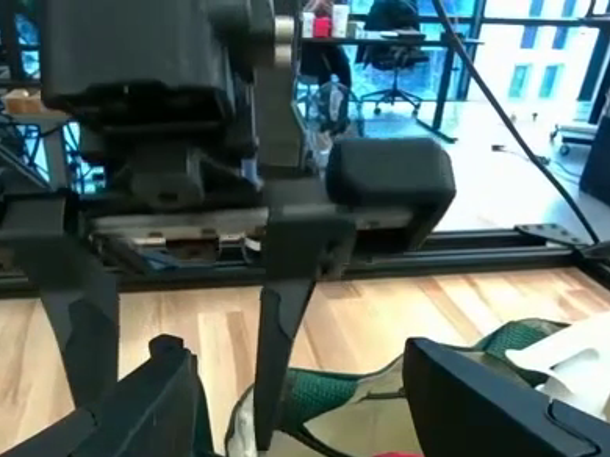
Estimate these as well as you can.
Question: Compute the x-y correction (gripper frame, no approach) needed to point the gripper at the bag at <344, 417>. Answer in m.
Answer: Move 0.023 m to the right and 0.071 m down.

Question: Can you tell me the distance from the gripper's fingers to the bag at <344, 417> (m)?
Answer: About 0.109 m straight-line.

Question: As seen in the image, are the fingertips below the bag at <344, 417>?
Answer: No.

